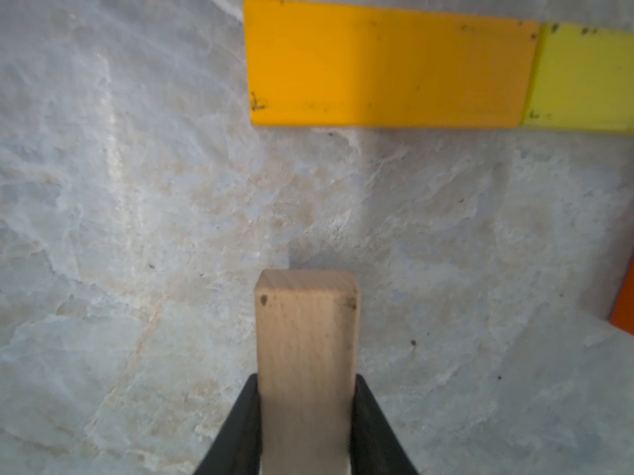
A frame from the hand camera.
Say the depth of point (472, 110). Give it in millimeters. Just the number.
89
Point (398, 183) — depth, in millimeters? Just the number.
106
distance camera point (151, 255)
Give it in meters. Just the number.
0.094
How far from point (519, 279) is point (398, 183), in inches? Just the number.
3.2
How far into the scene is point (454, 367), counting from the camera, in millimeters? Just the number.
142
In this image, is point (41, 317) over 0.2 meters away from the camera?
No
